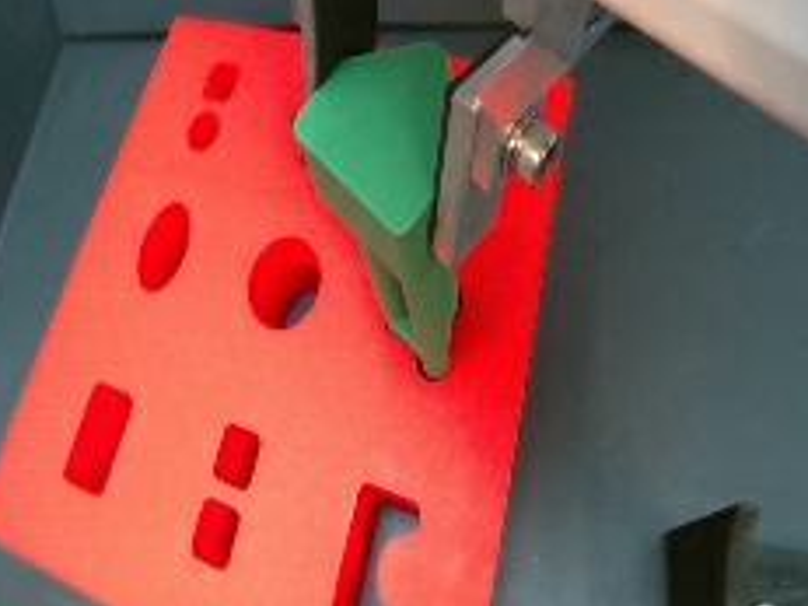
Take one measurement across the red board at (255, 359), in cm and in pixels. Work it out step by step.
Physical size ≈ 23.4 cm
Edges: (67, 284), (512, 462)
Size in the image = √((512 − 67)² + (462 − 284)²) = 479 px
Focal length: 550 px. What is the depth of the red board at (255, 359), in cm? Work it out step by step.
Distance from the camera = focal length × physical size / size in the image = 550 × 23.4 / 479 = 26.9 cm
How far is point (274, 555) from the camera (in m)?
0.228
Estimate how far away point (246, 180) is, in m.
0.288
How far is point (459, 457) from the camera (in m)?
0.224
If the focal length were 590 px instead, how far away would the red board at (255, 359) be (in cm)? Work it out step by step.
Distance from the camera = focal length × physical size / size in the image = 590 × 23.4 / 479 = 28.8 cm
